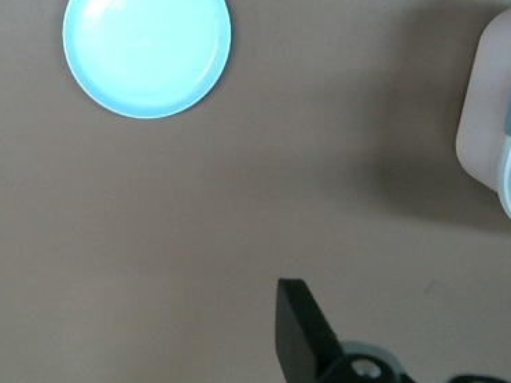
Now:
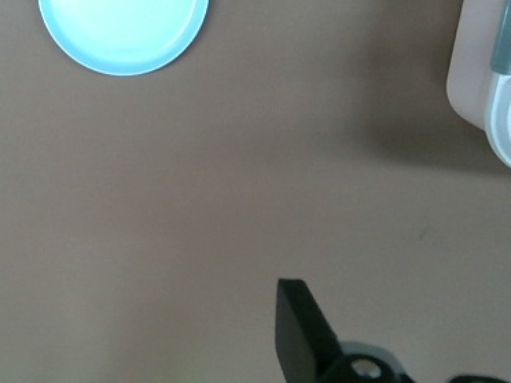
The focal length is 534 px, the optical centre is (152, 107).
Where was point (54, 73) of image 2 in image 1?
[73, 112]
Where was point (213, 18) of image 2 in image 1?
[232, 67]
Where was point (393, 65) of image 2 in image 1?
[404, 121]
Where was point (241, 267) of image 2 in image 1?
[247, 314]
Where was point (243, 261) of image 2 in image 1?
[250, 308]
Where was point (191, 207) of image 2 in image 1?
[201, 252]
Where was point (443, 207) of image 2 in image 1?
[449, 263]
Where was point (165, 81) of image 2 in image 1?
[182, 126]
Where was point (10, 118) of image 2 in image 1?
[26, 154]
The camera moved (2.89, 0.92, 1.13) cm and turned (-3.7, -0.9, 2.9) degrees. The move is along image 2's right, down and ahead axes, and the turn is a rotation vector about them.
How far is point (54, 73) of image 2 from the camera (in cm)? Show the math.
In image 1: (73, 112)
Lens distortion: small
Without the rotation = (73, 112) rotated by (3.7, 0.9, -2.9) degrees = (81, 81)
Disparity in x = 81 - 54 = 27 px
Pixels from centre = 81 - 152 = -71 px
Depth = (focal length * move right - pixels from centre * move ahead) / disparity = (534 * 2.89 - (-71) * 1.13) / 27 = (1543.26 - (-80.23)) / 27 = 1623.49 / 27 = 60.1 cm
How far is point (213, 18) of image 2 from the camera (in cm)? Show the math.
In image 1: (232, 67)
Lens distortion: small
Without the rotation = (232, 67) rotated by (3.7, 0.9, -2.9) degrees = (238, 28)
Disparity in x = 238 - 213 = 25 px
Pixels from centre = 238 - 152 = 86 px
Depth = (focal length * move right - pixels from centre * move ahead) / disparity = (534 * 2.89 - 86 * 1.13) / 25 = (1543.26 - 97.18) / 25 = 1446.08 / 25 = 57.8 cm
